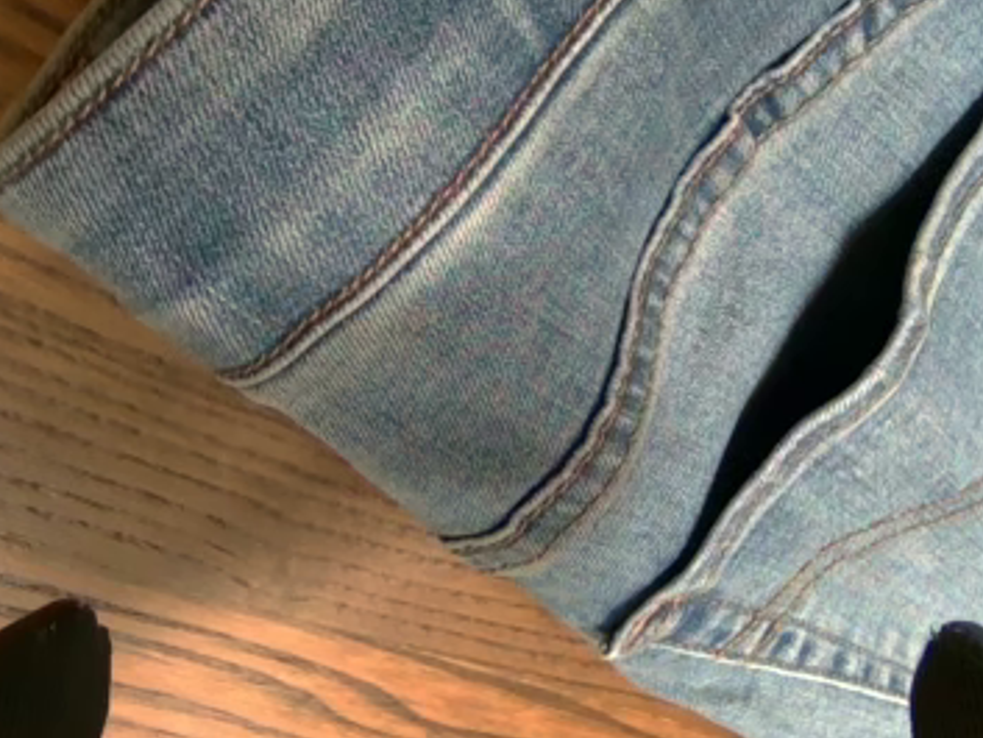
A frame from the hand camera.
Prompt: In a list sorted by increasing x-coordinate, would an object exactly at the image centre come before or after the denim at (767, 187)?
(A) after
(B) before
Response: B

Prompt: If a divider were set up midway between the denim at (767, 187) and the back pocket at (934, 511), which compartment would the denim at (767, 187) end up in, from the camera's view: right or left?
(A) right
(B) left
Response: B

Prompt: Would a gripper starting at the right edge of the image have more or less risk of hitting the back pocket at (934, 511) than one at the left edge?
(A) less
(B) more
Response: B

